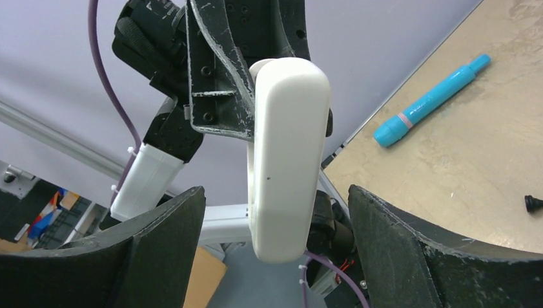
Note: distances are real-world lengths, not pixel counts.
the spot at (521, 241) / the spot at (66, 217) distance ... 3.720 m
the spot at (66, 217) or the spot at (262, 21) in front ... the spot at (262, 21)
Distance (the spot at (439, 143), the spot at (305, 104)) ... 0.468 m
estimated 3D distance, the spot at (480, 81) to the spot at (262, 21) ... 0.475 m
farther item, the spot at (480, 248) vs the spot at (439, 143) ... the spot at (439, 143)
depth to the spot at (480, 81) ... 0.484 m
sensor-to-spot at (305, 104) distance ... 0.105 m
